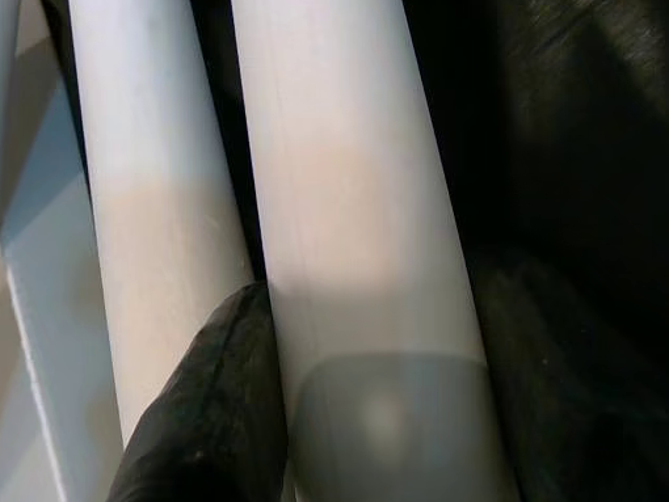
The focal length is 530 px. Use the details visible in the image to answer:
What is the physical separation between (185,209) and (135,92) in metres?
0.027

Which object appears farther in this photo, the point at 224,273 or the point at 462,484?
the point at 224,273

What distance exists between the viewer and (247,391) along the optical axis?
6.7cm

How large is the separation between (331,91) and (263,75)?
14mm

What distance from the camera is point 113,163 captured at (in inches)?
4.23

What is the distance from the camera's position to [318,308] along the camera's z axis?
0.263ft

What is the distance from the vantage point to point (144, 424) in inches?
2.55

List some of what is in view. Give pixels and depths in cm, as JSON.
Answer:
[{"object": "outermost loose leg", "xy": [357, 248], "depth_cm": 8.1}]

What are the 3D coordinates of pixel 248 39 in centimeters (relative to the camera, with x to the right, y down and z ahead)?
(-1.6, -3.9, 9.6)

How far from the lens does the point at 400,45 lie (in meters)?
0.090

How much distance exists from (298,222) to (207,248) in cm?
2.7

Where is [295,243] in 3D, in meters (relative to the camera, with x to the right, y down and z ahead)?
(-0.006, -0.001, 0.085)

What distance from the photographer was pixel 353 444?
0.076 meters

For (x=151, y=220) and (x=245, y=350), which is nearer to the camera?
(x=245, y=350)

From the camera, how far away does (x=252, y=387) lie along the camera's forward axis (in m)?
0.069

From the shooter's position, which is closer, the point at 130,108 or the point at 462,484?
the point at 462,484

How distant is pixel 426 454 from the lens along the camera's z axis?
0.074 m
